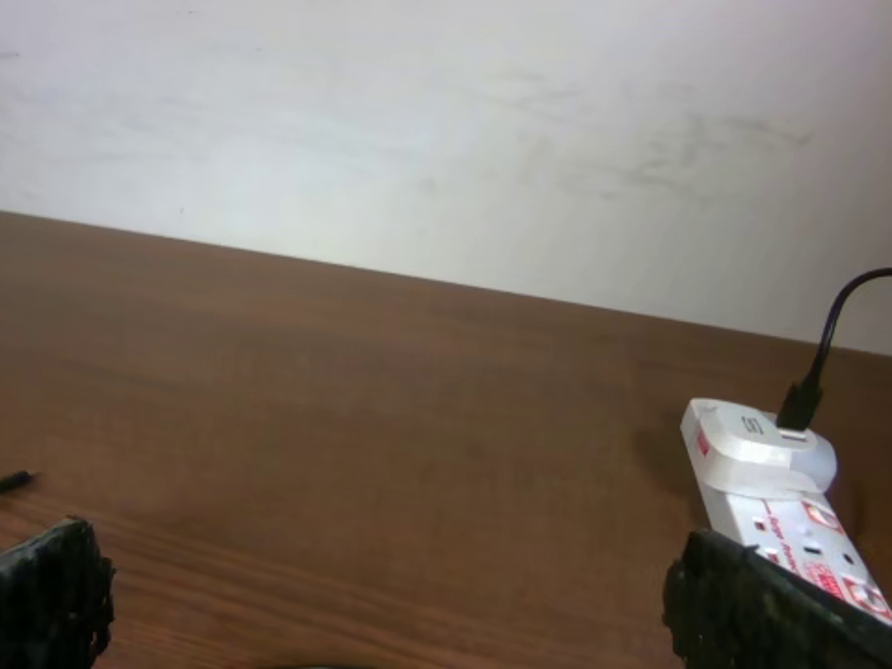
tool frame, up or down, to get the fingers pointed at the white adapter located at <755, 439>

down

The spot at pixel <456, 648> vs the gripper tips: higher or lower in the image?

lower

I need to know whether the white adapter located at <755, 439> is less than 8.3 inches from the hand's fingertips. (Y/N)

N

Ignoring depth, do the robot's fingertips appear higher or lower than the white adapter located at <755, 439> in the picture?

lower

